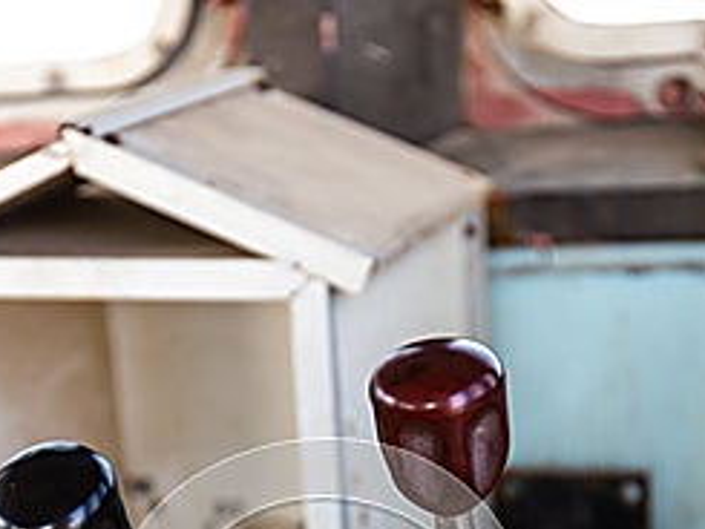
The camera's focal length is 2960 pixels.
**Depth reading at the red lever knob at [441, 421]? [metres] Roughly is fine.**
0.9 m

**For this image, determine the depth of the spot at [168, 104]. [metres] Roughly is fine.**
1.4 m

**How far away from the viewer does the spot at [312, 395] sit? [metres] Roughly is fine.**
1.3 m

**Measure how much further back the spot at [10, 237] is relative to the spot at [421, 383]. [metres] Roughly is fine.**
0.5 m

